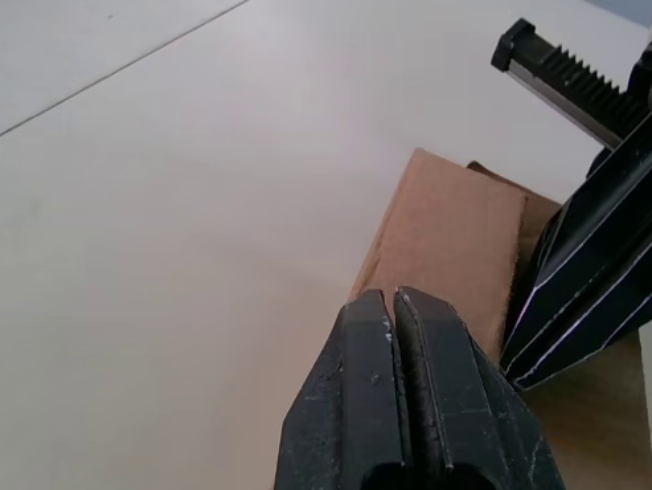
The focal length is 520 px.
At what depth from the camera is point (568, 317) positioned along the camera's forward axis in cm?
10.1

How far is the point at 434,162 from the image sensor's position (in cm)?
13.6

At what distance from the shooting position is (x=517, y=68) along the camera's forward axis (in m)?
0.163

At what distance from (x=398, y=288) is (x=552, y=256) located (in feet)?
0.127

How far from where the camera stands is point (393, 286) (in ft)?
0.355

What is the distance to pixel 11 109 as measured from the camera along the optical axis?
0.813 feet

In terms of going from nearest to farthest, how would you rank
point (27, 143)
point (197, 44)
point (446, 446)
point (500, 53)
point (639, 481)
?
point (446, 446) → point (639, 481) → point (500, 53) → point (27, 143) → point (197, 44)

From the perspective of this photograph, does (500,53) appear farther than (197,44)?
No

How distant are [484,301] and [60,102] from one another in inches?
9.44

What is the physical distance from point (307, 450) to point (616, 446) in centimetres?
7.6

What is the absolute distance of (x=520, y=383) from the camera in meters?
0.098

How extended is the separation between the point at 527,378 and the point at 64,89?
26.1cm

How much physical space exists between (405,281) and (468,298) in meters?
0.014

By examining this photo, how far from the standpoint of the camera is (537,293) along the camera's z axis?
101 mm

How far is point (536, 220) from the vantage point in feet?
0.457

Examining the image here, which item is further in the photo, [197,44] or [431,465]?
[197,44]

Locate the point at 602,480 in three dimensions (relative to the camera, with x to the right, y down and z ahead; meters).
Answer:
(0.053, 0.045, 0.095)

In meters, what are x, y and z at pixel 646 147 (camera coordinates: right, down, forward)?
(0.073, -0.022, 0.116)

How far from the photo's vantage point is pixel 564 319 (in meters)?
0.101

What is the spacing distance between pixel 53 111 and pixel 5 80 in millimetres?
35

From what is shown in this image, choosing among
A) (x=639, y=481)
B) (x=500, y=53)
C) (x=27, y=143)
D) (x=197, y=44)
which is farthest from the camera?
(x=197, y=44)

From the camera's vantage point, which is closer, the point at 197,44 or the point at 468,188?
the point at 468,188

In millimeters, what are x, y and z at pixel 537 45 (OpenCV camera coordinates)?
(66, -62, 162)
